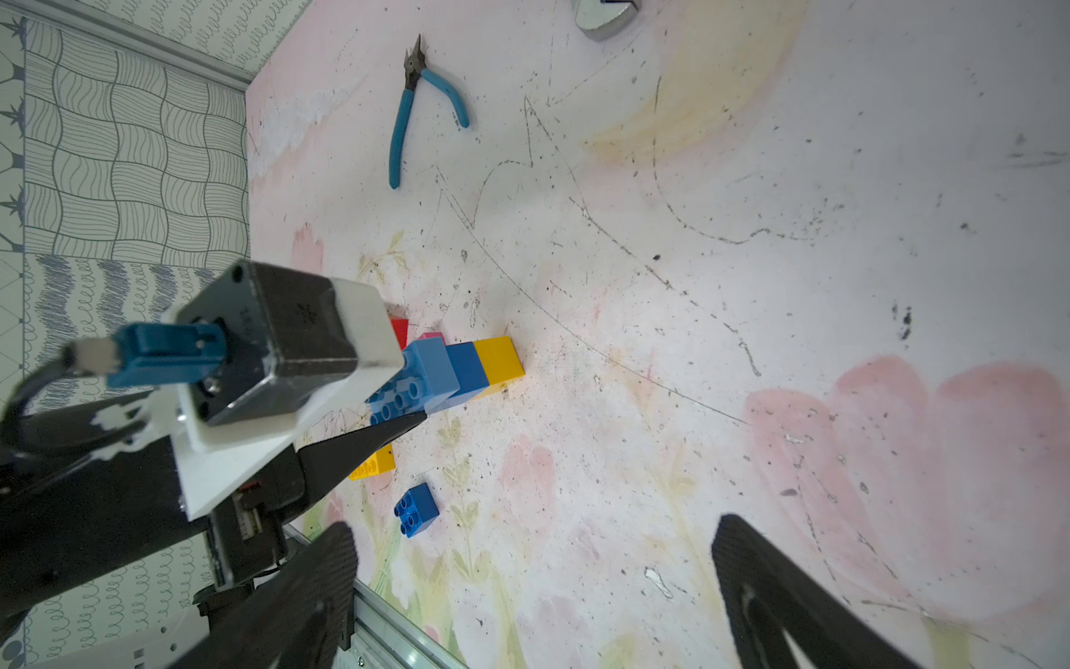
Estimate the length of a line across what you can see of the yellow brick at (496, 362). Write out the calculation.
Physical size ≈ 3.5 cm
Edges: (493, 338), (501, 390)
Size in pixels = √((501 - 493)² + (390 - 338)²) = 53 px
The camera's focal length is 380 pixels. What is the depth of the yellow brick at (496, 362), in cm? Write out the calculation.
Distance from the camera = focal length · physical size / size in pixels = 380 · 3.5 / 53 = 25.1 cm
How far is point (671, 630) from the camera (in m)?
0.217
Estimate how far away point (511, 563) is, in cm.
29.5
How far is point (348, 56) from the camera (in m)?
0.445
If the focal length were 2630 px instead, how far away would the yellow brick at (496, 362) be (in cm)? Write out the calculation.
Distance from the camera = focal length · physical size / size in pixels = 2630 · 3.5 / 53 = 173.7 cm
